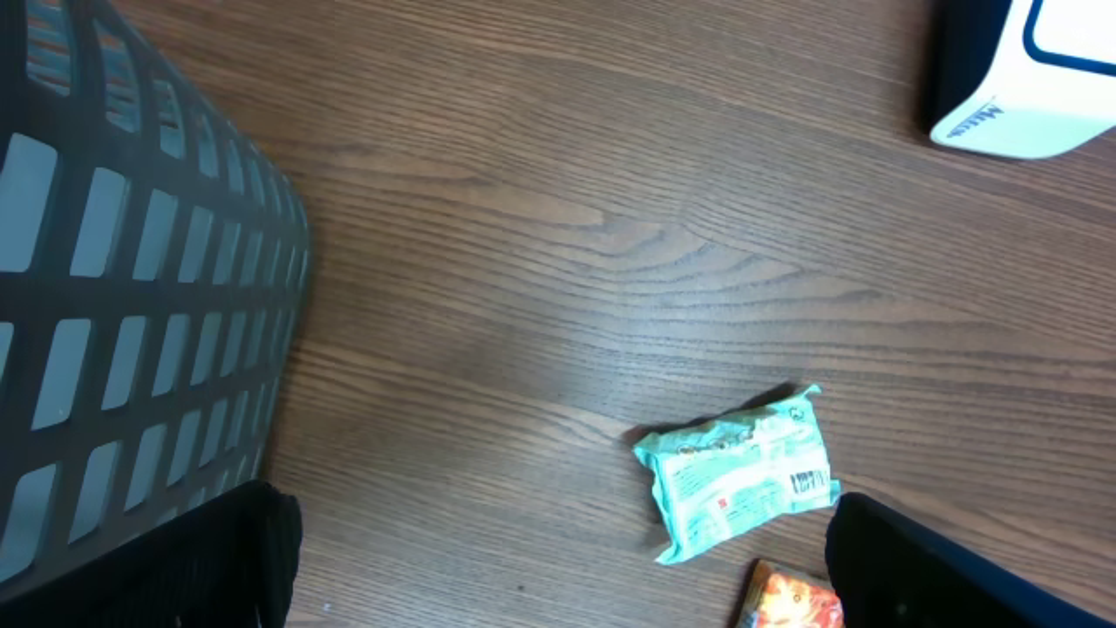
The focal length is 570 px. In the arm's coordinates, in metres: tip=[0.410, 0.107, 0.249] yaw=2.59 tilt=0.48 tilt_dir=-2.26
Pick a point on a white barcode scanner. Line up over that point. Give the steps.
White barcode scanner: pixel (1020, 103)
Spot straight below the gripper: (527, 379)
Error right in the image ≈ 0.268 m
Error up in the image ≈ 0.159 m
Image right, in the arm's axes = (cos(yaw), sin(yaw)) = (cos(2.59), sin(2.59)) = (-0.852, 0.524)
Image up, in the arm's axes = (-sin(yaw), cos(yaw)) = (-0.524, -0.852)
Move = error right × image right + error up × image up = 0.268 × (-0.852, 0.524) + 0.159 × (-0.524, -0.852) = (-0.312, 0.005) m
Target = tip + move = (0.410, 0.107) + (-0.312, 0.005) = (0.098, 0.112) m
Distance to move = √((-0.312)² + 0.005²) = 0.312 m
Lined up before moving (within 0.02 m)? 0.312 ≥ 0.02, so no
